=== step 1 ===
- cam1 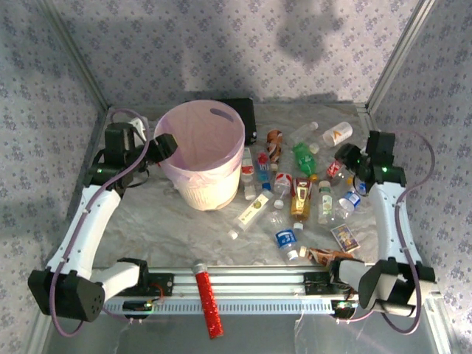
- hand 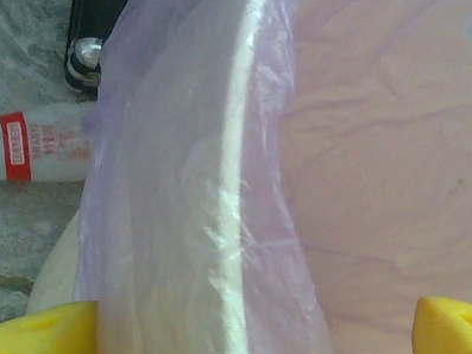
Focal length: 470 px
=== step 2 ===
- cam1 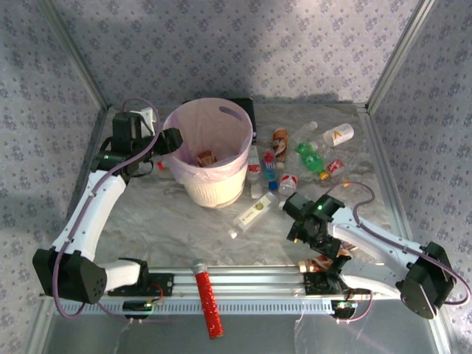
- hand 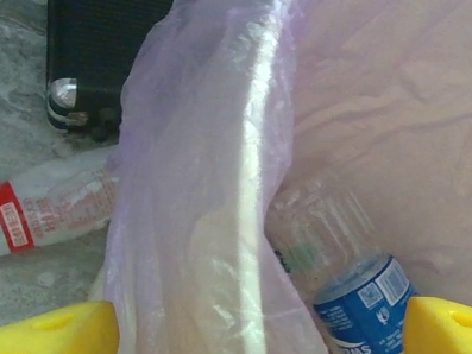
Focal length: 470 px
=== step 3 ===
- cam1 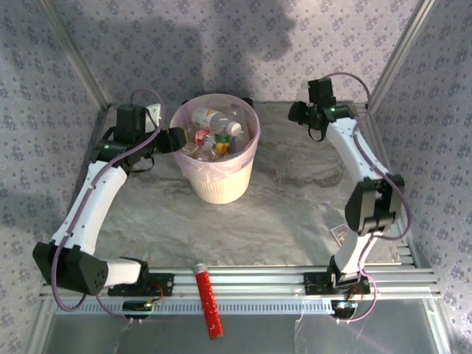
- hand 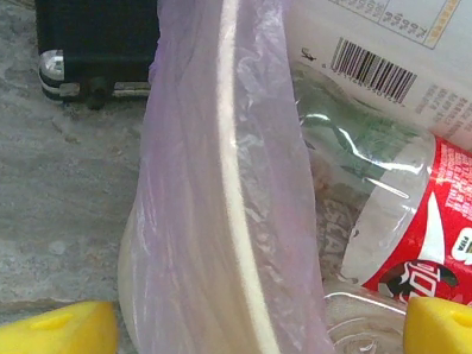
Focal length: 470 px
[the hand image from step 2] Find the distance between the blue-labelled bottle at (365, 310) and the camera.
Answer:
28.3 cm, roughly.
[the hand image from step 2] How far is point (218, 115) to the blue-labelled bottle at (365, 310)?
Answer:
roughly 23.8 cm
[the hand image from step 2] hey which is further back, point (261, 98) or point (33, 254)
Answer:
Point (33, 254), I'd say.
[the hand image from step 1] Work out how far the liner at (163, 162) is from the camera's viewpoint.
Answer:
Close to 6.8 cm.
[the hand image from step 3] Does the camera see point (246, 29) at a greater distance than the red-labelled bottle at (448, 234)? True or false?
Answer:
False.
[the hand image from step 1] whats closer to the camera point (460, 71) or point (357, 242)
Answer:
Point (460, 71).
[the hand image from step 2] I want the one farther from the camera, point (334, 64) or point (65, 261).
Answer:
Point (65, 261) is further.
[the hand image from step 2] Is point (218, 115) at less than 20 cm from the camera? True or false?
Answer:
True.
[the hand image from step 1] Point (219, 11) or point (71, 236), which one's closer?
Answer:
Should be point (219, 11).
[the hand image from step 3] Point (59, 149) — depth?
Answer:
35.8 cm or so.
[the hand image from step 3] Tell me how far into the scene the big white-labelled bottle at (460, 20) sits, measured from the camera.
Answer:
It's roughly 12.7 cm from the lens.
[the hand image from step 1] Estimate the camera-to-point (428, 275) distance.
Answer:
30.7 cm.
